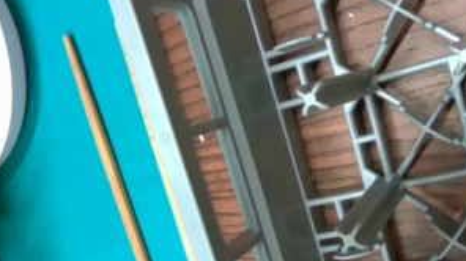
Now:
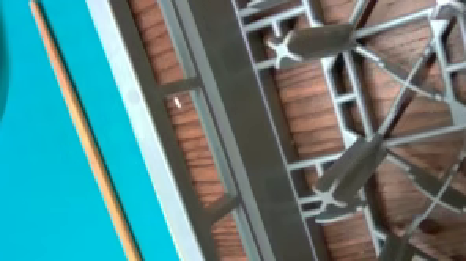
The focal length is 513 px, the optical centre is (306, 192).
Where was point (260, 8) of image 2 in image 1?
[285, 51]
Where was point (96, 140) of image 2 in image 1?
[120, 170]
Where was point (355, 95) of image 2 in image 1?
[374, 136]
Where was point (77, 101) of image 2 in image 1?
[104, 132]
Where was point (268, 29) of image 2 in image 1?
[292, 70]
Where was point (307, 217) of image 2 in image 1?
[325, 253]
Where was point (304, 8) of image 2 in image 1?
[328, 52]
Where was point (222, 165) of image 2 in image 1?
[245, 202]
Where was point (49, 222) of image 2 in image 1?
[70, 247]
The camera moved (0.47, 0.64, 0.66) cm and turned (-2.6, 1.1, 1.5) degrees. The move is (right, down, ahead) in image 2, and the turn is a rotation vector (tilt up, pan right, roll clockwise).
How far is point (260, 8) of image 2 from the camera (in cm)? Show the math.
Same point in image 1: (285, 51)
Lens distortion: small
Without the rotation = (285, 51) rotated by (2.6, -1.1, -1.5) degrees = (271, 26)
Parallax in y = 26 - 8 = 18 px
Pixels from centre = 26 - 192 = -166 px
Depth = (focal length * move down - pixels from centre * move ahead) / parallax = (513 * 0.64 - (-166) * 0.66) / 18 = (328.32 - (-109.56)) / 18 = 437.88 / 18 = 24.3 cm
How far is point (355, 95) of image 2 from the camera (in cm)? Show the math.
Same point in image 1: (374, 136)
Lens distortion: small
Without the rotation = (374, 136) rotated by (2.6, -1.1, -1.5) degrees = (363, 111)
Parallax in y = 111 - 95 = 16 px
Pixels from centre = 111 - 192 = -81 px
Depth = (focal length * move down - pixels from centre * move ahead) / parallax = (513 * 0.64 - (-81) * 0.66) / 16 = (328.32 - (-53.46)) / 16 = 381.78 / 16 = 23.9 cm
